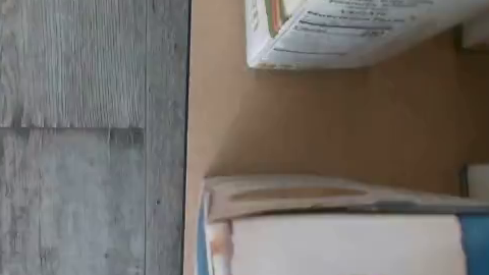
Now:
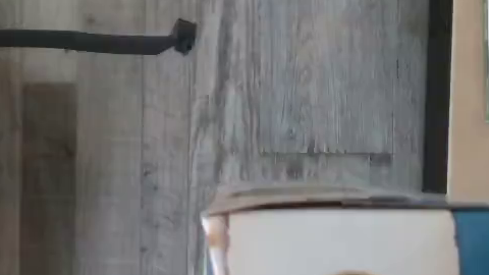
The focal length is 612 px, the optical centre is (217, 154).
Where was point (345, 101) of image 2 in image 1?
[73, 46]
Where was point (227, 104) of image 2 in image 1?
out of view
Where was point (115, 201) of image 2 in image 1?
out of view
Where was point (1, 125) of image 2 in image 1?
out of view
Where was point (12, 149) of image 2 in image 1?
out of view
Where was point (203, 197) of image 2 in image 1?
out of view
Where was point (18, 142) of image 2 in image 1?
out of view
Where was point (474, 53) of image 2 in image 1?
out of view
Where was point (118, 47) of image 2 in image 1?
out of view
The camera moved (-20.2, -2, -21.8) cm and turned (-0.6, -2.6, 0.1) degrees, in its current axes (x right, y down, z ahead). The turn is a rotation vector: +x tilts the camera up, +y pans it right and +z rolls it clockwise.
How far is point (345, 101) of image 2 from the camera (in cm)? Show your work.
Match in image 1: (73, 46)
Lens distortion: small
With the camera's turn undone = (73, 46) rotated by (0.6, 2.6, -0.1) degrees = (102, 41)
Shift in x = 102 - 345 = -243 px
Pixels from centre = 102 - 217 = -115 px
Depth = (focal length · move right - pixels from centre · move ahead) / shift = (612 · (-20.2) - (-115) · (-21.8)) / (-243) = (-12362.4 - 2507) / (-243) = -14869.4 / (-243) = 61.2 cm
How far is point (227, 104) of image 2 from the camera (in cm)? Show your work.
Match in image 1: out of view, so can't triangulate
Estimated depth ≈ 61.5 cm
